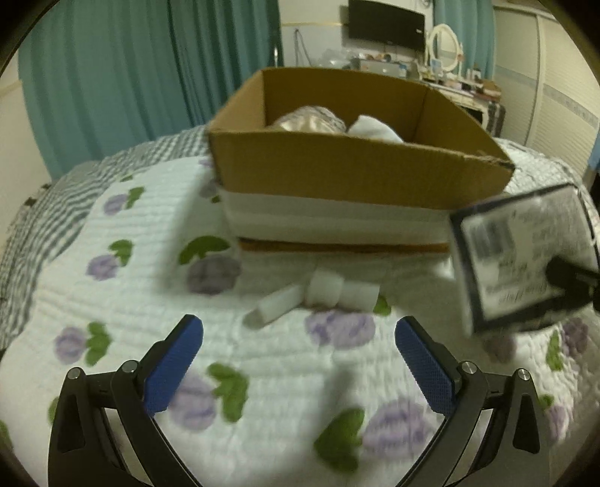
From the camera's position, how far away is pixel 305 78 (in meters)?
0.21

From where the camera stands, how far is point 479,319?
0.326ft

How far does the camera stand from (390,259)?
0.616ft

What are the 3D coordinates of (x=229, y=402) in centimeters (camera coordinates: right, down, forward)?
(-4.4, 9.7, 12.1)

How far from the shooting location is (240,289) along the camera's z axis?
0.18m

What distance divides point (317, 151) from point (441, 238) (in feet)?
0.43

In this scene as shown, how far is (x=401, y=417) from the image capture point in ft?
0.35

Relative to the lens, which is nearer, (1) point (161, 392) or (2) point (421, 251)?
(1) point (161, 392)

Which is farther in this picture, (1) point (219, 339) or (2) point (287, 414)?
(1) point (219, 339)

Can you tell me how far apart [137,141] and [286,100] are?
1.30 metres

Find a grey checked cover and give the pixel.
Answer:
[49, 214]

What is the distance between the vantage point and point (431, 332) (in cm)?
14.1

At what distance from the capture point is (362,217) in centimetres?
14.9

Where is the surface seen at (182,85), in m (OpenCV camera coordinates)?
(-0.994, -1.430, 1.422)

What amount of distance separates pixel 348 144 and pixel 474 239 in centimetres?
9.3

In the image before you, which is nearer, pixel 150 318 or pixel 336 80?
pixel 150 318

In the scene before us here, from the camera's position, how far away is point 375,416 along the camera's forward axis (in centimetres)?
10.9

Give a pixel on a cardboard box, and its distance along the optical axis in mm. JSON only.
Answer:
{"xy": [338, 169], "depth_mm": 118}

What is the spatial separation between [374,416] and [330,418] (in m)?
0.03
